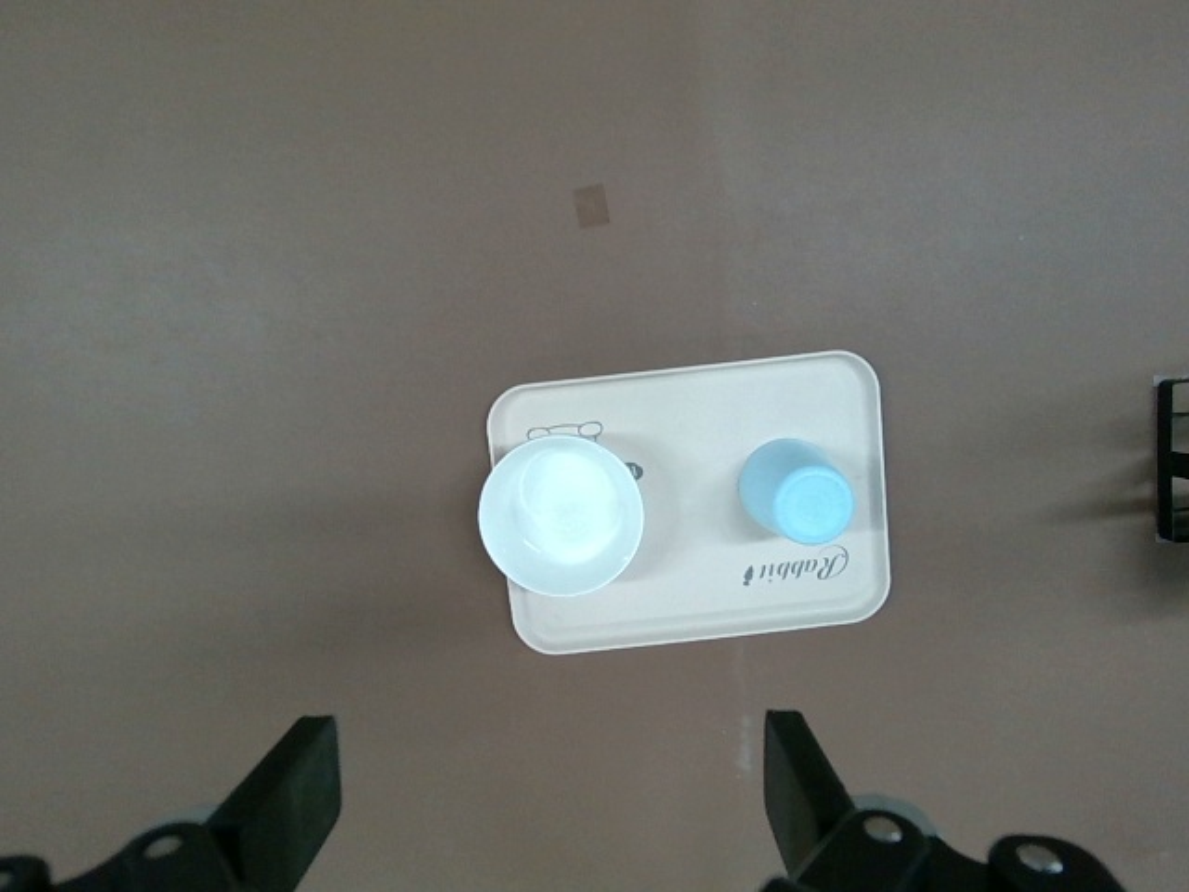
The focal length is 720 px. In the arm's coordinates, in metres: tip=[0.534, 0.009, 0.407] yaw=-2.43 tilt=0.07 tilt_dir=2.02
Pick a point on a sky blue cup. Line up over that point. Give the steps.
Sky blue cup: at (794, 493)
Going straight down, the gripper lands at: (595, 460)
Gap right in the image ≈ 0.135 m
Gap up in the image ≈ -0.016 m
Image right, in the arm's axes = (cos(yaw), sin(yaw)) = (cos(-2.43), sin(-2.43)) = (-0.757, -0.653)
Image up, in the arm's axes = (-sin(yaw), cos(yaw)) = (0.653, -0.757)
Move = gap right · image right + gap up · image up = 0.135 · (-0.757, -0.653) + (-0.016) · (0.653, -0.757) = (-0.113, -0.076) m
Goal = tip + move = (0.534, 0.009) + (-0.113, -0.076) = (0.421, -0.067) m
Distance to move = √((-0.113)² + (-0.076)²) = 0.136 m
Lined up before moving (within 0.02 m)? 0.136 ≥ 0.02, so no
